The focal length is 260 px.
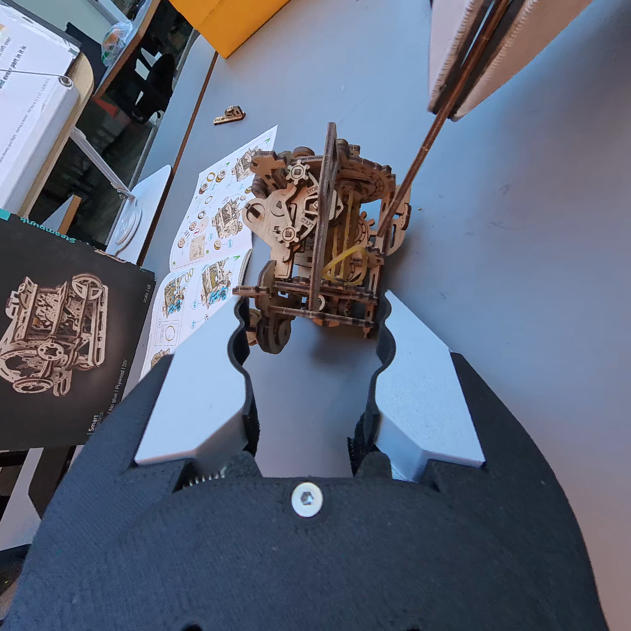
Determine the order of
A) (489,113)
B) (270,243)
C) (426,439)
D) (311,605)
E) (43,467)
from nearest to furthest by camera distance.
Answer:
(311,605) → (426,439) → (270,243) → (489,113) → (43,467)

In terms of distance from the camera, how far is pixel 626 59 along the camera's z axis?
0.400 feet

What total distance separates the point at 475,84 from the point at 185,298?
265 mm

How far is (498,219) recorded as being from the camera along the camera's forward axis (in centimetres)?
13.2

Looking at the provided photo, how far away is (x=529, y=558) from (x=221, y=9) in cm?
62.0

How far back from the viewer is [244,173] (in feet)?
0.950

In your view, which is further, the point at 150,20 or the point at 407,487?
the point at 150,20

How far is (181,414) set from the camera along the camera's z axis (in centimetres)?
7.1

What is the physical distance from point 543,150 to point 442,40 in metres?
0.095

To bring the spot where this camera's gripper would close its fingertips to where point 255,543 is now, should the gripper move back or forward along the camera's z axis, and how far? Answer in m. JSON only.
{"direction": "back", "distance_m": 0.108}

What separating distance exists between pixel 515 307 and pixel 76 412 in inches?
14.34

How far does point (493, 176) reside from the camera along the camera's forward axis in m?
0.140

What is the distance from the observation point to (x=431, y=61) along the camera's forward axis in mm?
78

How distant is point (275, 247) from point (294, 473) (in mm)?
125

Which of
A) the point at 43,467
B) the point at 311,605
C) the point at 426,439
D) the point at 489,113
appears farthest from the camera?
the point at 43,467

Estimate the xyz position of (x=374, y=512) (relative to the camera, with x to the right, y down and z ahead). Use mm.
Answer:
(11, 36, 48)

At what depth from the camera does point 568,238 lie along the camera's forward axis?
114 millimetres

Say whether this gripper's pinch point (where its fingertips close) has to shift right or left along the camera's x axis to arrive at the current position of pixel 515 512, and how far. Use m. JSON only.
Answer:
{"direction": "right", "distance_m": 0.039}

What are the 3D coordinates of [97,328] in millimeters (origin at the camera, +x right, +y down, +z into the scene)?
(-229, 13, 278)

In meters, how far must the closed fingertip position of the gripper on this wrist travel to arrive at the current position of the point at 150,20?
2.466

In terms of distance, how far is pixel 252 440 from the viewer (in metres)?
0.079

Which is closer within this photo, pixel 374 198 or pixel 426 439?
pixel 426 439

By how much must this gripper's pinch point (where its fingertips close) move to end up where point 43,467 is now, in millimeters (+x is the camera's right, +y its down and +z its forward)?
(-363, 217, 201)

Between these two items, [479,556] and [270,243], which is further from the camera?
[270,243]

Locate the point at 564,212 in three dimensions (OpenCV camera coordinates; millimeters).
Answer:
(110, -46, 117)

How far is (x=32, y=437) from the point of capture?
0.762 ft
